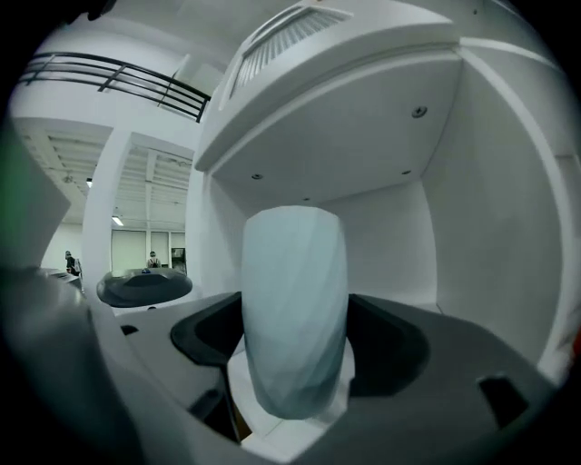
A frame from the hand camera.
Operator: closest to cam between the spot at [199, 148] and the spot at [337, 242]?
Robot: the spot at [337, 242]
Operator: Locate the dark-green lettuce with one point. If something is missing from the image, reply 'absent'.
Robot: absent
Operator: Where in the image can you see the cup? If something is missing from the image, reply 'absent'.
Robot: [295, 309]
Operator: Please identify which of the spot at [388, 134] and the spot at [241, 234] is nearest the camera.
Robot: the spot at [388, 134]
